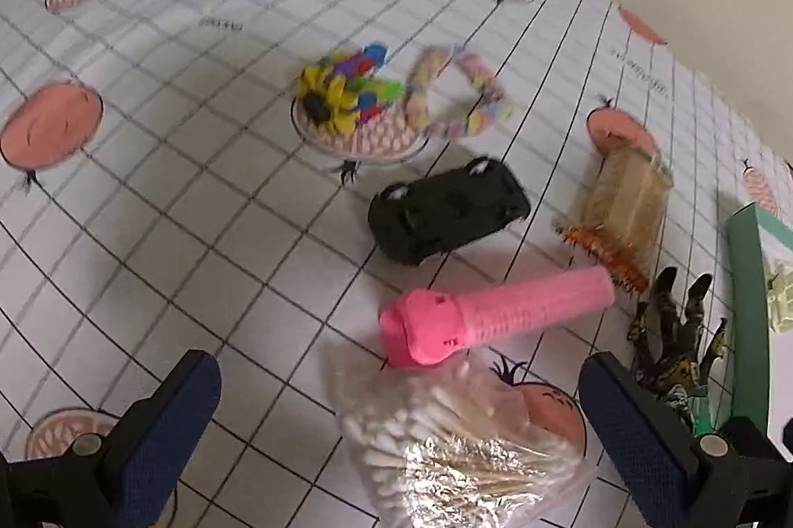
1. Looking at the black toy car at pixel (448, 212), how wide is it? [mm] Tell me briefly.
Best guess: 34 mm.
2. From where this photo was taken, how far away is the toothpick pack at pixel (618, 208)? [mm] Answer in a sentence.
I'd say 204 mm.
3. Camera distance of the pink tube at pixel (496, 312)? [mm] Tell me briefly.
160 mm from the camera.
